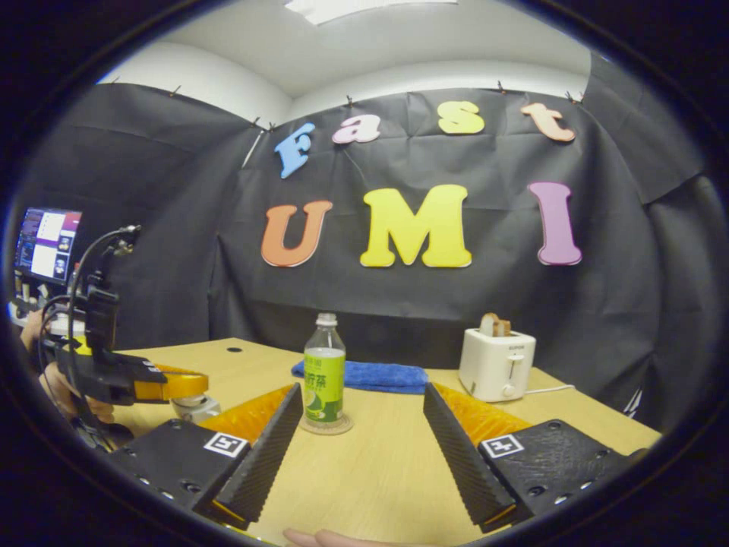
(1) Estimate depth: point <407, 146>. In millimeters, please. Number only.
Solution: 818
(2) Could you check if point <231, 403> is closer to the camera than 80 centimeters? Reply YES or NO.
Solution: YES.
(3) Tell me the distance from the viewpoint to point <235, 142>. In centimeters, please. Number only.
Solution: 112
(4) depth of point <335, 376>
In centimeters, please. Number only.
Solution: 31
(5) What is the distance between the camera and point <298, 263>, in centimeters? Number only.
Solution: 87
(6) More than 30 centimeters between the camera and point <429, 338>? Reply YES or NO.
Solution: YES.
